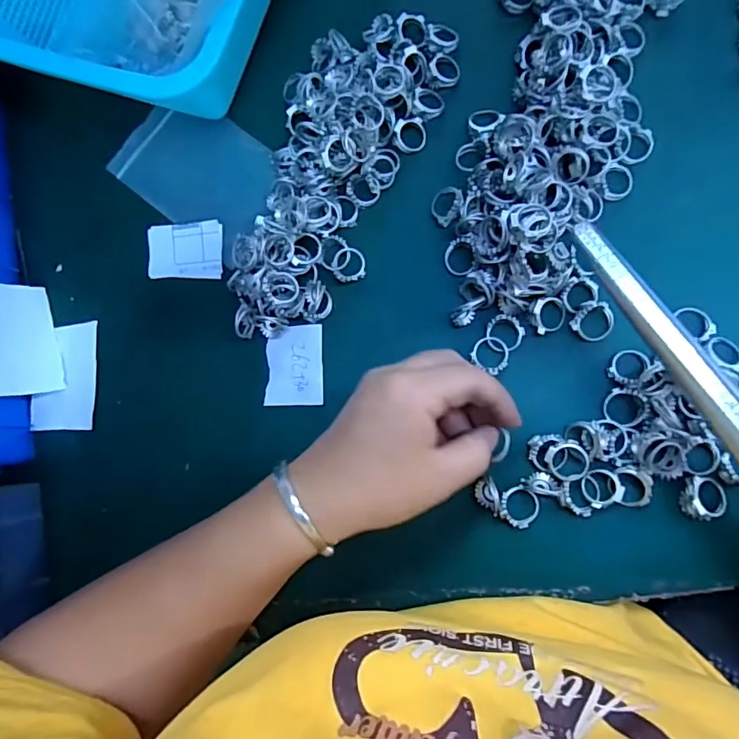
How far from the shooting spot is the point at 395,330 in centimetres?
32.5

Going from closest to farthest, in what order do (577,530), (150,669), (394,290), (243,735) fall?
(243,735) < (150,669) < (577,530) < (394,290)

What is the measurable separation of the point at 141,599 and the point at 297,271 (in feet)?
0.659

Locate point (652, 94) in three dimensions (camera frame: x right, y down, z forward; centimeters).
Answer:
(17.4, -16.9, 31.4)

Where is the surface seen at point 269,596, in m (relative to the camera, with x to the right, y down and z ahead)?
(-0.053, 0.120, 0.266)

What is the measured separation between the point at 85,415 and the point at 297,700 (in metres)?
0.253

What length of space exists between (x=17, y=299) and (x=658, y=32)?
44.7 cm

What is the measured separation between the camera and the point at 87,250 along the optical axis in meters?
0.359

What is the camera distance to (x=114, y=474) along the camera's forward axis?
1.117ft

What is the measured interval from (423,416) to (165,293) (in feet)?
0.694

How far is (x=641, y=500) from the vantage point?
280 mm

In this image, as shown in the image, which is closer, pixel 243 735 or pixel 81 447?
pixel 243 735

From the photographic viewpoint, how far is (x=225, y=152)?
1.150ft

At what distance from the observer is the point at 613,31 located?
31.0 cm

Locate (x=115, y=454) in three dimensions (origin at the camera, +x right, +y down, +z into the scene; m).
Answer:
(-0.172, 0.058, 0.342)

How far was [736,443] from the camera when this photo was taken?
213mm

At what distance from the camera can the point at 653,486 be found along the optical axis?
0.930 feet

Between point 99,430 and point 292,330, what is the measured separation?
0.149 m

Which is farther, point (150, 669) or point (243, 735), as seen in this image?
point (150, 669)

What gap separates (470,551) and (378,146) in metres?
0.261

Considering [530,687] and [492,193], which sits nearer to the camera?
[530,687]

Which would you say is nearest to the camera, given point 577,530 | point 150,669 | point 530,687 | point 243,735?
point 243,735

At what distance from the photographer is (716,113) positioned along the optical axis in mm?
310
